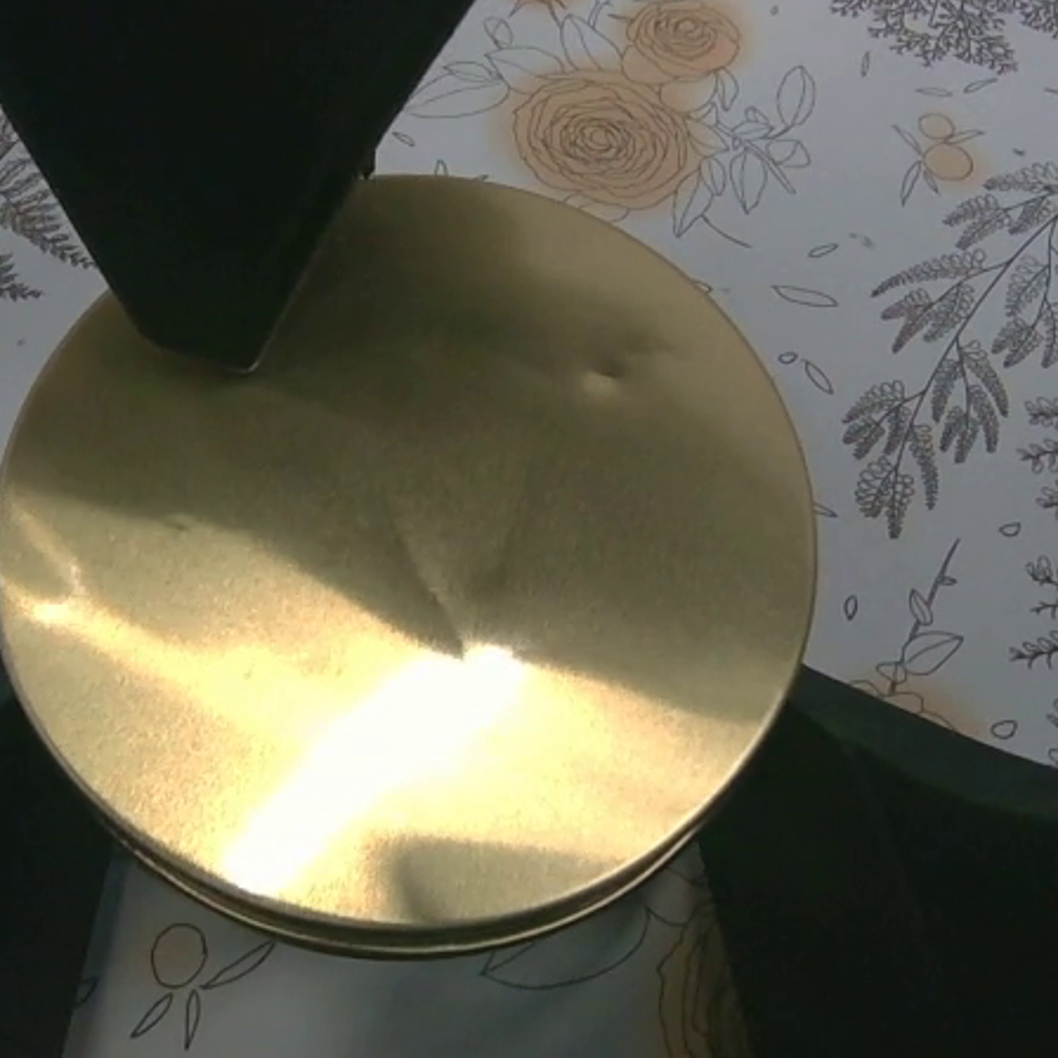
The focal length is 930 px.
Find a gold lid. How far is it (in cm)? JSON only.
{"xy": [405, 627], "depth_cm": 8.6}
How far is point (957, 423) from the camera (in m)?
0.176
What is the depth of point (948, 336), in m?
0.184
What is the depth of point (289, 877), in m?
0.077
